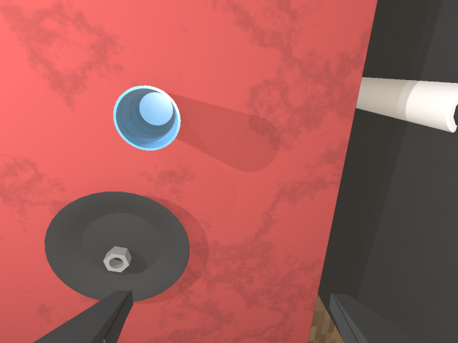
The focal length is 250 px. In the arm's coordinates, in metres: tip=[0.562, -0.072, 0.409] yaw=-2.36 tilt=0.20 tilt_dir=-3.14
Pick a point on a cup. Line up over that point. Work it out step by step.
Cup: at (147, 118)
Spot straight below the gripper: (202, 129)
Gap right in the image ≈ -0.084 m
Gap up in the image ≈ 0.020 m
Image right, in the arm's axes = (cos(yaw), sin(yaw)) = (cos(-2.36), sin(-2.36)) = (-0.710, -0.704)
Image up, in the arm's axes = (-sin(yaw), cos(yaw)) = (0.704, -0.710)
Move = gap right × image right + gap up × image up = -0.084 × (-0.710, -0.704) + 0.020 × (0.704, -0.710) = (0.074, 0.045) m
Target = tip + move = (0.562, -0.072) + (0.074, 0.045) = (0.636, -0.027) m
Distance to move = √(0.074² + 0.045²) = 0.087 m
Lined up before moving (within 0.02 m)? 0.087 ≥ 0.02, so no
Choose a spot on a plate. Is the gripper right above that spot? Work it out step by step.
Plate: at (119, 227)
Spot straight below the gripper: (202, 129)
Gap right in the image ≈ -0.154 m
Gap up in the image ≈ -0.170 m
Image right, in the arm's axes = (cos(yaw), sin(yaw)) = (cos(-2.36), sin(-2.36)) = (-0.710, -0.704)
Image up, in the arm's axes = (-sin(yaw), cos(yaw)) = (0.704, -0.710)
Move = gap right × image right + gap up × image up = -0.154 × (-0.710, -0.704) + (-0.170) × (0.704, -0.710) = (-0.010, 0.229) m
Target = tip + move = (0.562, -0.072) + (-0.010, 0.229) = (0.552, 0.157) m
Distance to move = √((-0.010)² + 0.229²) = 0.229 m
Lined up (within 0.02 m)? 0.229 ≥ 0.02, so no
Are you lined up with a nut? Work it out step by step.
Nut: at (115, 263)
Spot straight below the gripper: (202, 129)
Gap right in the image ≈ -0.169 m
Gap up in the image ≈ -0.242 m
Image right, in the arm's axes = (cos(yaw), sin(yaw)) = (cos(-2.36), sin(-2.36)) = (-0.710, -0.704)
Image up, in the arm's axes = (-sin(yaw), cos(yaw)) = (0.704, -0.710)
Move = gap right × image right + gap up × image up = -0.169 × (-0.710, -0.704) + (-0.242) × (0.704, -0.710) = (-0.050, 0.291) m
Target = tip + move = (0.562, -0.072) + (-0.050, 0.291) = (0.512, 0.219) m
Distance to move = √((-0.050)² + 0.291²) = 0.295 m
Lined up (within 0.02 m)? 0.295 ≥ 0.02, so no
